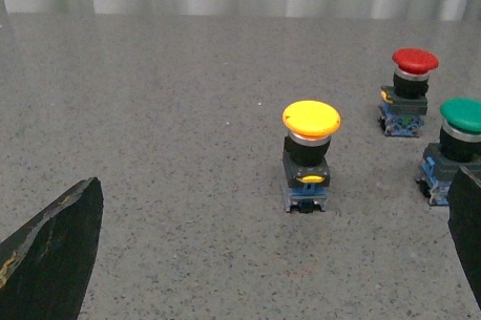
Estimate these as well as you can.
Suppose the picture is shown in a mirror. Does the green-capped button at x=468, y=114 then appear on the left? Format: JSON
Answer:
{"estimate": "yes"}
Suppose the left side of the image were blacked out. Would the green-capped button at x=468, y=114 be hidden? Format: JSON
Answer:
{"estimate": "no"}
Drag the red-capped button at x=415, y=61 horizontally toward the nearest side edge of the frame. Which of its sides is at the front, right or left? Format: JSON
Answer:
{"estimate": "right"}
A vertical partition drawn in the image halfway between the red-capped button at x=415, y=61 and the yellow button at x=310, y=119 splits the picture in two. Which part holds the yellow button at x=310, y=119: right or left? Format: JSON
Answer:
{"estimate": "left"}
